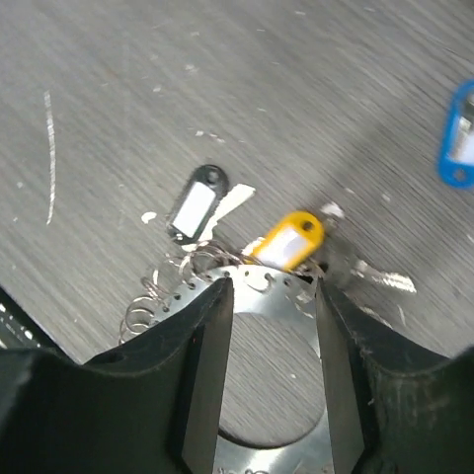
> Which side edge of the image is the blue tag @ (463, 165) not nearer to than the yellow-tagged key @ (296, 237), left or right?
left
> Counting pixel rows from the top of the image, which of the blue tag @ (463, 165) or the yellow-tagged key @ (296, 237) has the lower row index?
the blue tag
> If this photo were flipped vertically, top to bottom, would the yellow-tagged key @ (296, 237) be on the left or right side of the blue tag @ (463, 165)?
left
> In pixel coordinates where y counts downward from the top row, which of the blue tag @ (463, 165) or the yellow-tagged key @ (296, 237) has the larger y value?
the yellow-tagged key
